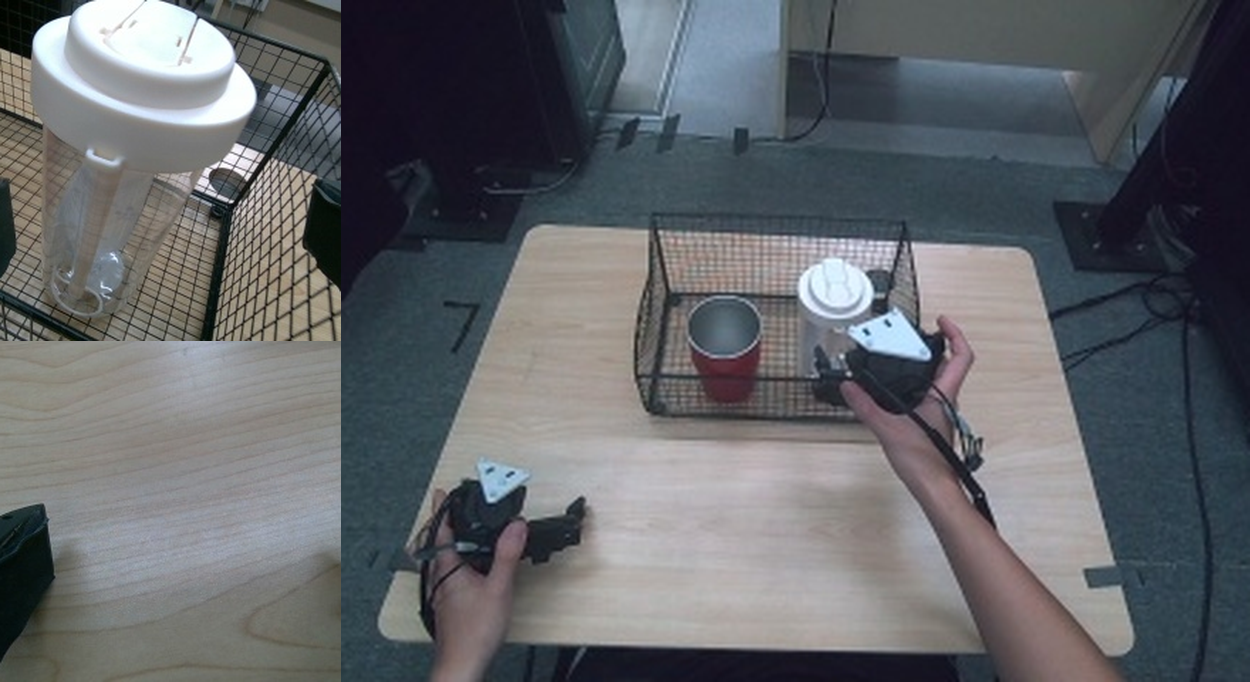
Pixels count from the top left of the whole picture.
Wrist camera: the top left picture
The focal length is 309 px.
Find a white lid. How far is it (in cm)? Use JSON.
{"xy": [145, 78], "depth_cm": 8.8}
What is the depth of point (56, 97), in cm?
9.7
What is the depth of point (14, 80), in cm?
40.2
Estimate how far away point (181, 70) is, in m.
0.091
